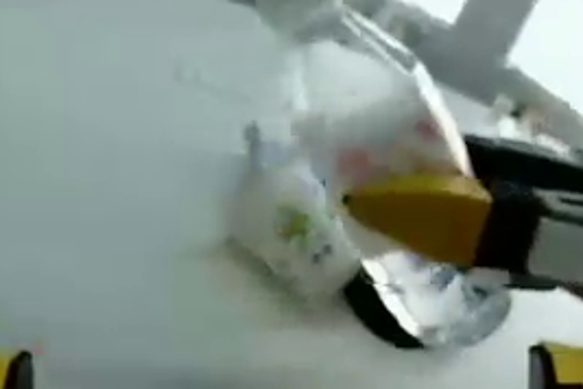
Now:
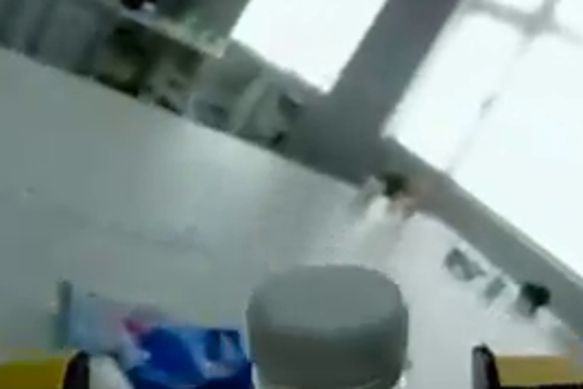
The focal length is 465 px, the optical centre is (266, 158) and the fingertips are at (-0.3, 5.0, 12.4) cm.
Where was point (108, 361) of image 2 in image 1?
[301, 166]
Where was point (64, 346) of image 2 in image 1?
[252, 177]
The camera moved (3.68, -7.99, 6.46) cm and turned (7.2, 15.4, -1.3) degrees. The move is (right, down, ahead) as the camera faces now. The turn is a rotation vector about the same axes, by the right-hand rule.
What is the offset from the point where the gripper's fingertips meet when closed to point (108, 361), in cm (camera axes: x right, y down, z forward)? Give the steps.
In image 1: (301, 166)
Lens distortion: too large to triangulate
Estimated depth ≈ 25.7 cm
Right of the camera ≈ -9.8 cm
Down from the camera ≈ 12.6 cm
Offset = (right, down, depth) - fingertips = (-9.8, 12.6, 25.7) - (-0.3, 5.0, 12.4) = (-9.5, 7.6, 13.3) cm
If I closed now, would that point be between the fingertips? no
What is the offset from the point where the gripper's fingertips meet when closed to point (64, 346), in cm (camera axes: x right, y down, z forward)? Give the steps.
In image 1: (252, 177)
Lens distortion: too large to triangulate
Estimated depth ≈ 30.6 cm
Right of the camera ≈ -15.2 cm
Down from the camera ≈ 14.1 cm
Offset = (right, down, depth) - fingertips = (-15.2, 14.1, 30.6) - (-0.3, 5.0, 12.4) = (-14.9, 9.1, 18.2) cm
If I closed now, would that point be between the fingertips? no
